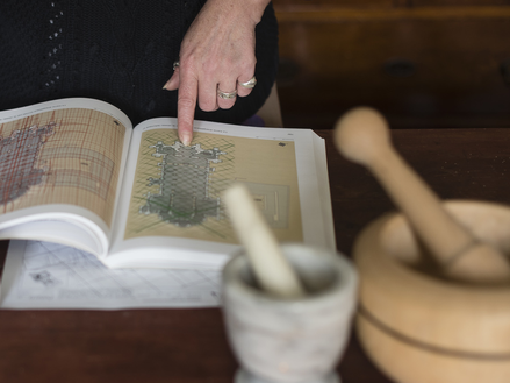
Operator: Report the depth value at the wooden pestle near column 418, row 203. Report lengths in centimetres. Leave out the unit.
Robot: 73.0
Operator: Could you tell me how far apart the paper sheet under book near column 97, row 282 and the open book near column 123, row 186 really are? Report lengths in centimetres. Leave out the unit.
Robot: 13.5
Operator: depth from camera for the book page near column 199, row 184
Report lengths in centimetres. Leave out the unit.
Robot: 97.5
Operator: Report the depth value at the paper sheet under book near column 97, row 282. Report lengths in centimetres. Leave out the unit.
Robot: 87.6
